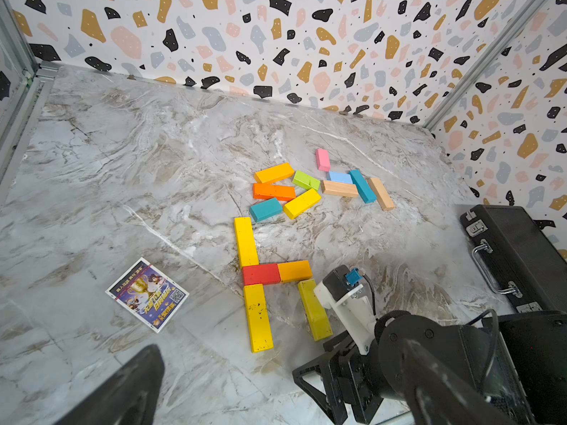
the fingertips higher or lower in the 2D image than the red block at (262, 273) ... lower
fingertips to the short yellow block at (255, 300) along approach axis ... 216mm
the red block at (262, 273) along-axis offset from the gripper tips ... 253mm
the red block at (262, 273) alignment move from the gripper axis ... left: 30mm / down: 166mm
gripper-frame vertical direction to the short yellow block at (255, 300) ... down
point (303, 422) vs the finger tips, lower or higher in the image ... lower
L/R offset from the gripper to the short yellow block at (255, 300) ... left: 39mm
